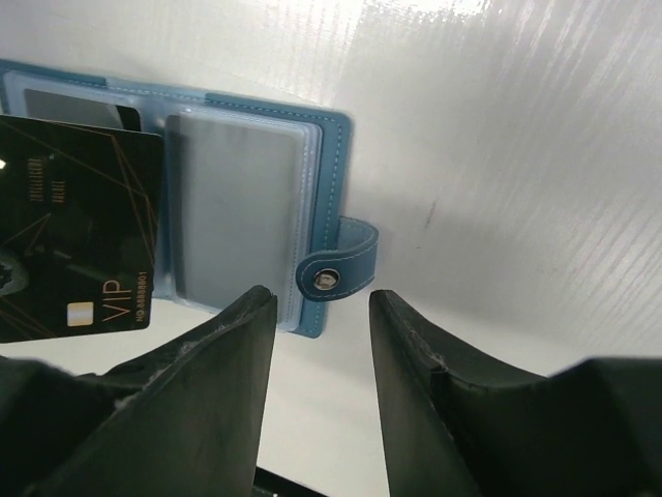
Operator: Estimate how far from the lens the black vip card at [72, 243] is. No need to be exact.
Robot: 15cm
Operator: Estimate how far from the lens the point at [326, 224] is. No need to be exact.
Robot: 17cm
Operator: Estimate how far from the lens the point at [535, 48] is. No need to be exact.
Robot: 13cm
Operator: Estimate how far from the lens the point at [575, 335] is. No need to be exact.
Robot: 18cm
